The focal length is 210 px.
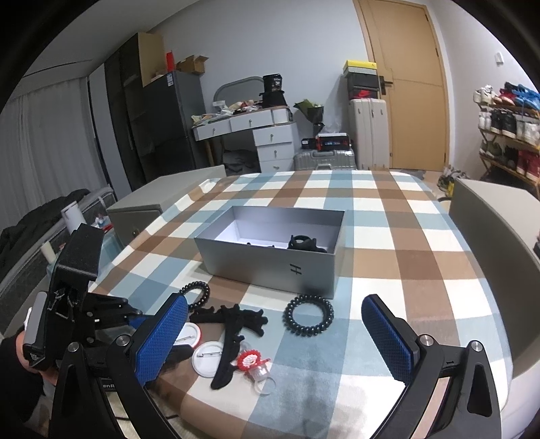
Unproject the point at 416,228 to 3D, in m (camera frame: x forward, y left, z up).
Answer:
(0.300, -0.243, 0.012)

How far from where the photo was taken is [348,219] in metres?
0.360

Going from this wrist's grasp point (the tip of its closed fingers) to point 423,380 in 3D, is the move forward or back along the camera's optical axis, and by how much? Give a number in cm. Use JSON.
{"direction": "back", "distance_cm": 8.8}

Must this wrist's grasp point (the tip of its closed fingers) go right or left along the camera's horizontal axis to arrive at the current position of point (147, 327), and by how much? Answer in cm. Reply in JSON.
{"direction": "left", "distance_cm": 5.7}

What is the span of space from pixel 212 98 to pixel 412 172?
7.746 feet

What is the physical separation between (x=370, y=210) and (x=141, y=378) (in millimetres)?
414

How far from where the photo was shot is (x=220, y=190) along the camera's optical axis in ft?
2.065

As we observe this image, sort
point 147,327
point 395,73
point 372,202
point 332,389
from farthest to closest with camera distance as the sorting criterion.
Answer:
point 395,73 > point 372,202 > point 332,389 > point 147,327

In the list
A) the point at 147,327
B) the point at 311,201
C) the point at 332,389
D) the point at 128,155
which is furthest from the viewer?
the point at 128,155

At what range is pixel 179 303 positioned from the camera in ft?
0.314

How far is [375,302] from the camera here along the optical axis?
93 mm

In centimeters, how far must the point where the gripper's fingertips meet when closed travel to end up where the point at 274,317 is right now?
9.9

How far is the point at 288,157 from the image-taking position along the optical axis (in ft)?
5.679

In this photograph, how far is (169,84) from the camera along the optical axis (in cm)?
146.3

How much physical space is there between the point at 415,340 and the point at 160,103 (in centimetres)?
242.2

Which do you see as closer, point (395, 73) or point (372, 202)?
point (372, 202)

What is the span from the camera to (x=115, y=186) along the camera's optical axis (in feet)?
7.874

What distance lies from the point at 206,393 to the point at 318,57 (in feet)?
7.789

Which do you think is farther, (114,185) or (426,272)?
(114,185)

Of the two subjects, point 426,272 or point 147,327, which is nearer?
point 147,327

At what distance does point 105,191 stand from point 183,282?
5.739 feet

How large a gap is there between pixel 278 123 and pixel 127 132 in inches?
78.00

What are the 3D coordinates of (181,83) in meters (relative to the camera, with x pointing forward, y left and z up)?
(1.539, 0.954, 1.533)

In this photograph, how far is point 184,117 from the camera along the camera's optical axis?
1683mm

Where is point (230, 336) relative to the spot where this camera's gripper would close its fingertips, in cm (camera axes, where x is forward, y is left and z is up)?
(5.1, 4.5, -6.1)

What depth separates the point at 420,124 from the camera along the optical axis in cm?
157.1

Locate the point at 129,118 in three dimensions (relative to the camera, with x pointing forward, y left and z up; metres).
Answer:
(1.794, 1.816, 1.444)
